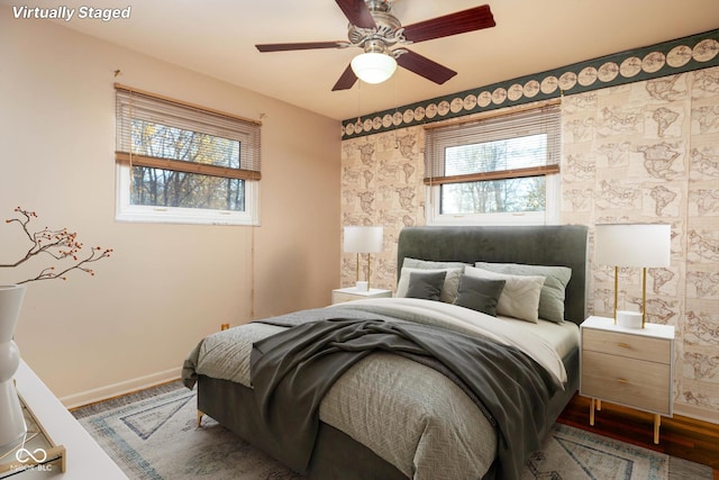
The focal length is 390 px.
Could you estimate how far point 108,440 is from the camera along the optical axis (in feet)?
7.46

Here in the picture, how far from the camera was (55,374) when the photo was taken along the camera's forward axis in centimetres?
266

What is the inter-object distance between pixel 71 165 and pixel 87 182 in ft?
0.47

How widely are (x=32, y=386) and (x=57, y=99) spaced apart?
2.23 meters

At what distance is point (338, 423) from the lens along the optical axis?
1630mm

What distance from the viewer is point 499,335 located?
2.11 meters

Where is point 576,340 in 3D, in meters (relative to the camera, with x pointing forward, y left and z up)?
(2.72, -1.54, -0.71)

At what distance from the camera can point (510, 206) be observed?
3.61 m

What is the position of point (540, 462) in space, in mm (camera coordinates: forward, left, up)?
(2086, -983, -1205)

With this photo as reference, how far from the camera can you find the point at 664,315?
2.80 m

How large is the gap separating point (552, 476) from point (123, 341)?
119 inches

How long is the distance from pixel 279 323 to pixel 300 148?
2.46 metres

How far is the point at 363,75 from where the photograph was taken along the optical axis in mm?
2109

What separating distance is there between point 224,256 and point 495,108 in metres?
2.89

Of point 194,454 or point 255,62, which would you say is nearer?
point 194,454

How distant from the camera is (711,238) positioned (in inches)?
104

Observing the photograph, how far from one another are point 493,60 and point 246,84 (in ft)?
7.29

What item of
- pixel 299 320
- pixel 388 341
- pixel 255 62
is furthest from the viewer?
pixel 255 62

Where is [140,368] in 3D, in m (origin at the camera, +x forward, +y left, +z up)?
(3.09, 1.75, -1.03)

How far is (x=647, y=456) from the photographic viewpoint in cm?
216

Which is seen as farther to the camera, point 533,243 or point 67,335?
point 533,243

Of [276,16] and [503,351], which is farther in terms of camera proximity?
[276,16]

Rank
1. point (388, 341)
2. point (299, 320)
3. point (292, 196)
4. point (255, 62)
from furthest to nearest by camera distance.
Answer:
point (292, 196) → point (255, 62) → point (299, 320) → point (388, 341)
